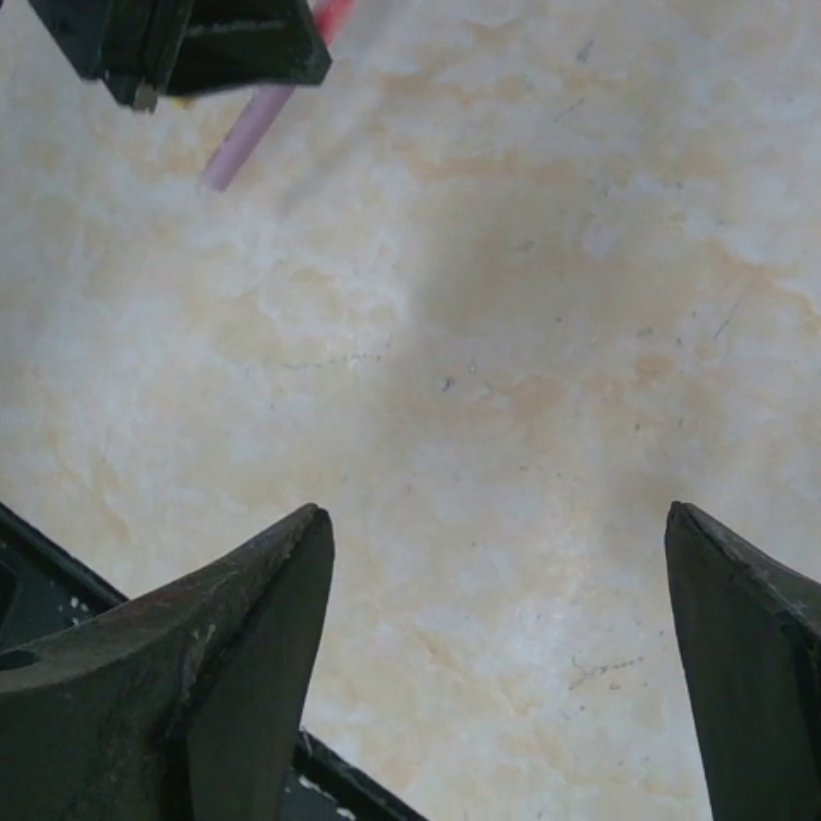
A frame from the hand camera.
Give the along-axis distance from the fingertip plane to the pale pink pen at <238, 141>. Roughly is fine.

22 cm

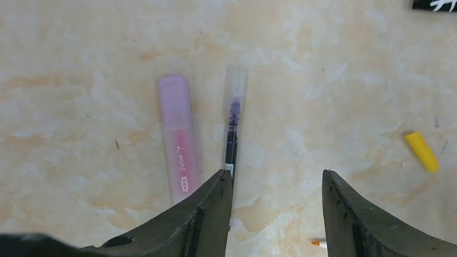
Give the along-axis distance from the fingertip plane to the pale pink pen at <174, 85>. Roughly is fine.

13 cm

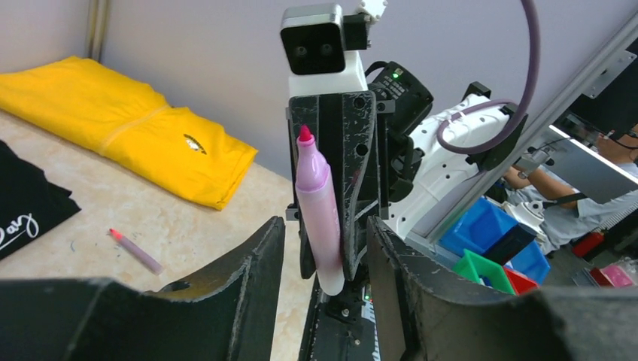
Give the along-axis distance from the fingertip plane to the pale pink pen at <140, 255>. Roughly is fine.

14 cm

